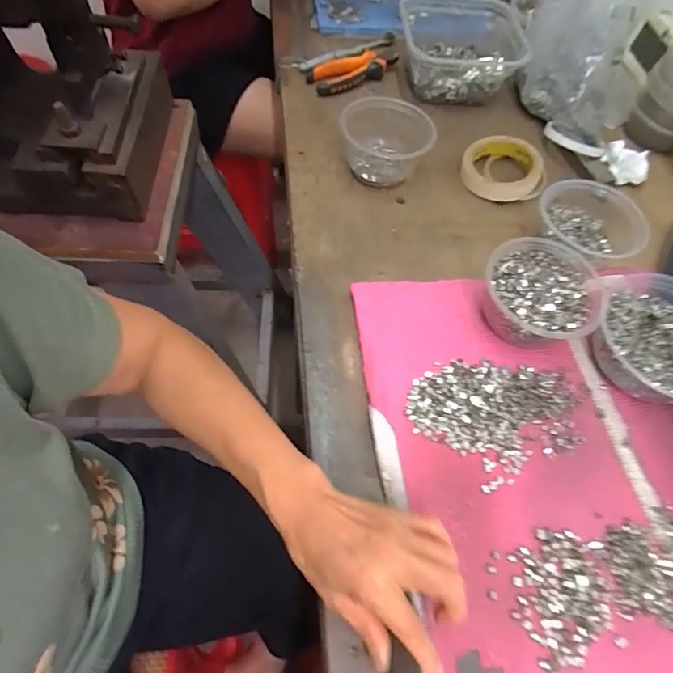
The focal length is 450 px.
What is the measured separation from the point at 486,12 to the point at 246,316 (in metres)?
0.857

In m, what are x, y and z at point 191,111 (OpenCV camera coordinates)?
(-0.219, -0.340, 0.686)

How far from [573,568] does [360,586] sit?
0.188 meters

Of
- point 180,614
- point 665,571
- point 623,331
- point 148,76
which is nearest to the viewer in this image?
point 665,571

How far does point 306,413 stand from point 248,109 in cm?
68.8

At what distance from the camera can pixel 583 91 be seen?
2.034 ft

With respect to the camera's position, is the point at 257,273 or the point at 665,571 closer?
the point at 665,571

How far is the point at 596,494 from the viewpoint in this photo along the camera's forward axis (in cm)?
40.0

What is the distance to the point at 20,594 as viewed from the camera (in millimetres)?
263

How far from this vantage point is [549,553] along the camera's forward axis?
0.371m

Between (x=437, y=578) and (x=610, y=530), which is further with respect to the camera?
(x=610, y=530)

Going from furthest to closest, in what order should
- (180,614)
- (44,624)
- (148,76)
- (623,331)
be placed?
(148,76)
(180,614)
(623,331)
(44,624)

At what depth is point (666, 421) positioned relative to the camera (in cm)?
44.2

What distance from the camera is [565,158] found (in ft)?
2.058

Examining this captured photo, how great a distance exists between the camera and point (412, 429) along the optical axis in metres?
0.419

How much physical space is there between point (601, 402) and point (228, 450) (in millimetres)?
356

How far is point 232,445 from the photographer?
1.177 ft

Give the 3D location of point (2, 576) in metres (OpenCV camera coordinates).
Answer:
(-0.185, 0.132, 0.251)

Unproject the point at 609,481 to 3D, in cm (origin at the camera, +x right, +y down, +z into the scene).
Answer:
(24.4, 13.0, 40.6)

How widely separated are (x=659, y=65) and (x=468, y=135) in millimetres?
254

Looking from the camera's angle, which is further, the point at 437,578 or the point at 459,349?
the point at 459,349

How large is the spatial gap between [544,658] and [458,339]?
0.269m

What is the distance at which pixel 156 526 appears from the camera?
52.6cm
